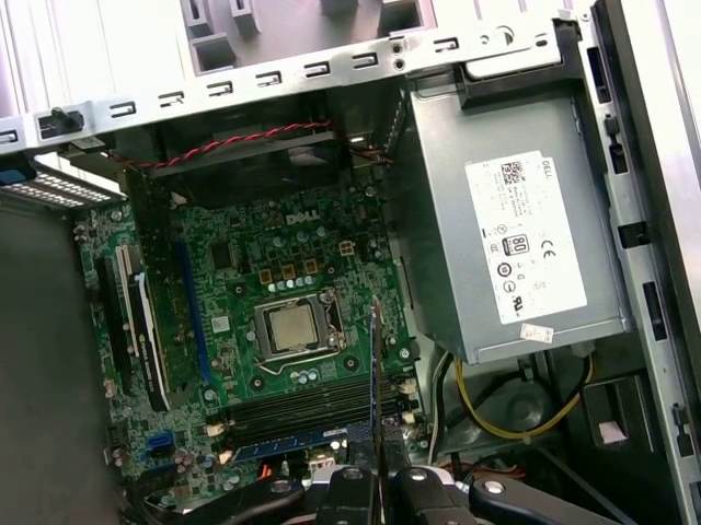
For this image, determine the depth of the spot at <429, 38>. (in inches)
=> 7.7in
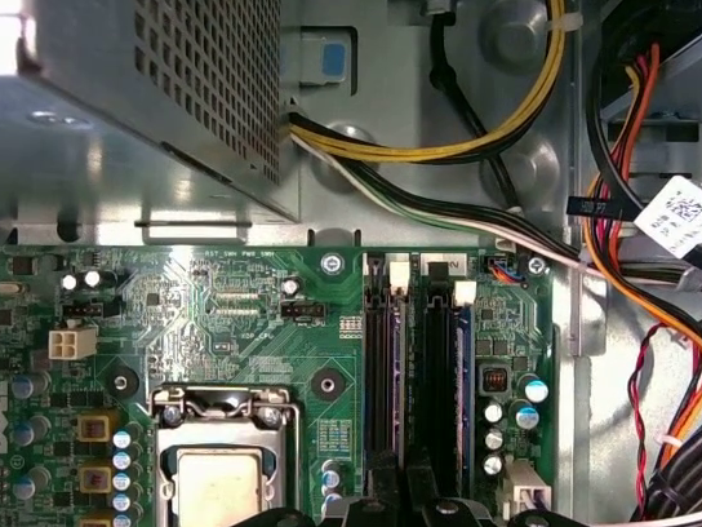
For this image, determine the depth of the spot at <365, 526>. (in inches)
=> 4.0in
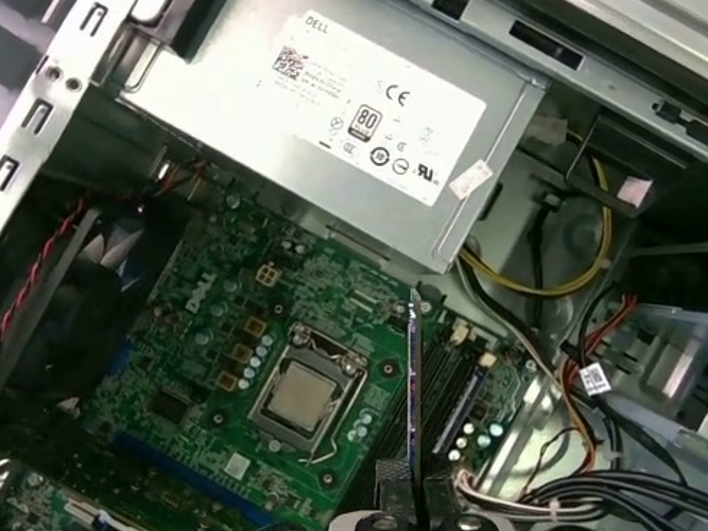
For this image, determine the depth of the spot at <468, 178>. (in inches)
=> 8.0in
